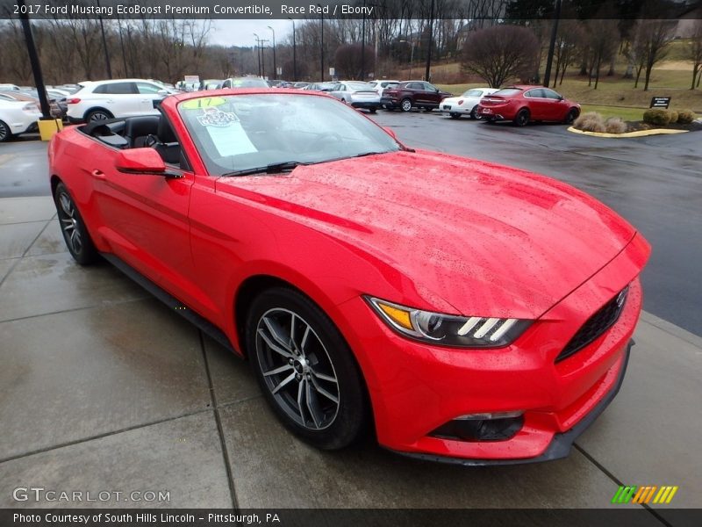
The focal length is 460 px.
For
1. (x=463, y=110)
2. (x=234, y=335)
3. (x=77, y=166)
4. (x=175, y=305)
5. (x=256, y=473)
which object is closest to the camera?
(x=256, y=473)

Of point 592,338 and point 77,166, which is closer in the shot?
point 592,338

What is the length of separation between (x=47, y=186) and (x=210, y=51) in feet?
249

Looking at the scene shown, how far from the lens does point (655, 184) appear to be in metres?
7.89

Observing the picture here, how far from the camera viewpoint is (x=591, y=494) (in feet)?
6.25

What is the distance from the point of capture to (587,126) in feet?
54.1

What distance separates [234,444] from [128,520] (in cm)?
50

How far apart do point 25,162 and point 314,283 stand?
1076 cm

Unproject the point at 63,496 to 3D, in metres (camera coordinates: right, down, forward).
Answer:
(-1.16, 0.94, 1.87)

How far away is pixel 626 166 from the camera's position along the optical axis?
31.7 feet

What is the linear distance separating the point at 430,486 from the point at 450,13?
88941 millimetres

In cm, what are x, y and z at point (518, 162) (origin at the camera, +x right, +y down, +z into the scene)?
(371, -225, 1030)

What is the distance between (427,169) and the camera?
2695 millimetres

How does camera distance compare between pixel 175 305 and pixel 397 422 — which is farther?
pixel 175 305

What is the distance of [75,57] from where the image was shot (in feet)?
168

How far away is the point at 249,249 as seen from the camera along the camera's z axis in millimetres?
2033

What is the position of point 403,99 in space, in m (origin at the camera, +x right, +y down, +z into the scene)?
(2.94, -9.22, 26.14)

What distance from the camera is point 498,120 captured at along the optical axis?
19.5m

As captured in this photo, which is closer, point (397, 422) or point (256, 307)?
point (397, 422)

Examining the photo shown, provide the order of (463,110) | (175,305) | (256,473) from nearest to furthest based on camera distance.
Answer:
(256,473), (175,305), (463,110)

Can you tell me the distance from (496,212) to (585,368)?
2.38ft

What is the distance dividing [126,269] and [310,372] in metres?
2.03

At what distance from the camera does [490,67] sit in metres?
38.1
